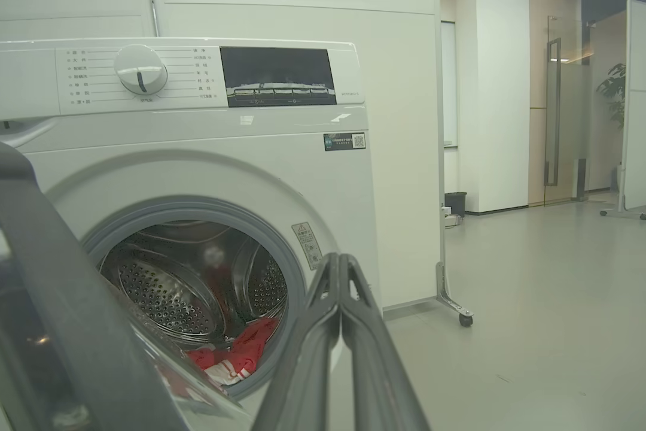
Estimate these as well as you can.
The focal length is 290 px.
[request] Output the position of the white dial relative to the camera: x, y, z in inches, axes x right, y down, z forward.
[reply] (-9.1, -7.5, 13.3)
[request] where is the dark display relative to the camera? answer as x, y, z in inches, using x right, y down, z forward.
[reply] (-3.0, -8.1, 15.5)
